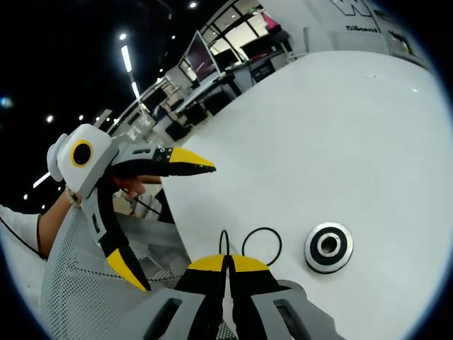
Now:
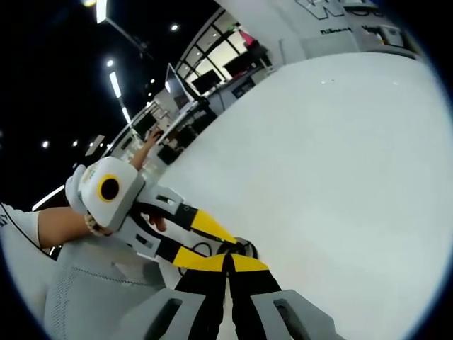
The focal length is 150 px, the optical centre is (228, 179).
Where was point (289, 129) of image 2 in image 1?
[344, 113]
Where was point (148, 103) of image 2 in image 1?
[158, 79]
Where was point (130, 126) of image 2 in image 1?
[139, 101]
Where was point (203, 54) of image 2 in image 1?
[220, 33]
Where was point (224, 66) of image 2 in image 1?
[241, 47]
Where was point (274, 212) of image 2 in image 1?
[353, 197]
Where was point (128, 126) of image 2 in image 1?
[136, 101]
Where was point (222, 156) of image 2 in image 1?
[266, 130]
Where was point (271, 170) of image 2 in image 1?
[338, 150]
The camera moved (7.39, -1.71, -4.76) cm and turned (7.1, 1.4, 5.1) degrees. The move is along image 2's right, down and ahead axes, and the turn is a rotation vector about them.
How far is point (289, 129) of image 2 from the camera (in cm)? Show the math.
In image 1: (344, 113)
Lens distortion: too large to triangulate
Depth by eye ~ 24.8 cm
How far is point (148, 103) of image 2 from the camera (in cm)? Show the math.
In image 1: (158, 79)
Lens distortion: too large to triangulate
Depth by eye ~ 382.4 cm
